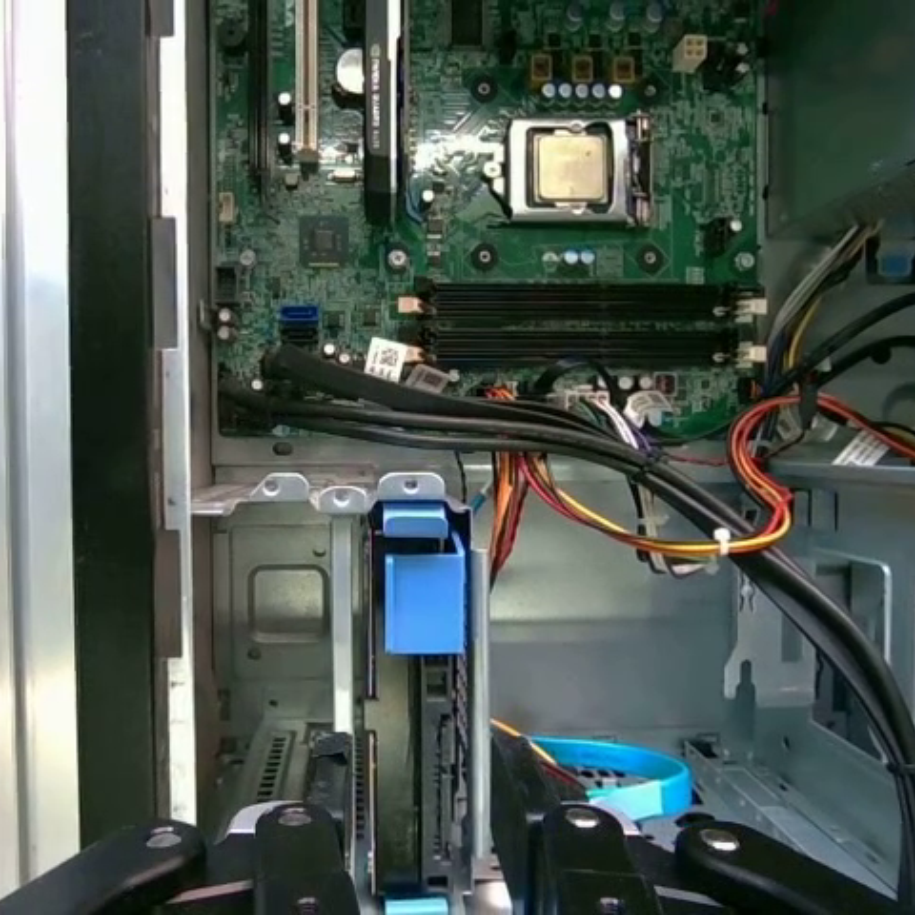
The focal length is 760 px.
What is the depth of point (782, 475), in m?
0.32
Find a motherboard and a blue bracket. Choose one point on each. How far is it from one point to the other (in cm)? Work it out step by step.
Motherboard: at (475, 195), depth ≈ 33.4 cm
Blue bracket: at (424, 582), depth ≈ 19.7 cm
Offset in the image plane ≈ 15.4 cm
Depth offset = 33.4 - 19.7 = 13.7 cm
Total distance = sqrt(offset in the image plane^2 + depth offset^2) = sqrt(15.4^2 + 13.7^2) = 20.6 cm
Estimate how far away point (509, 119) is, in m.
0.33
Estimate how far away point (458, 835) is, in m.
0.21
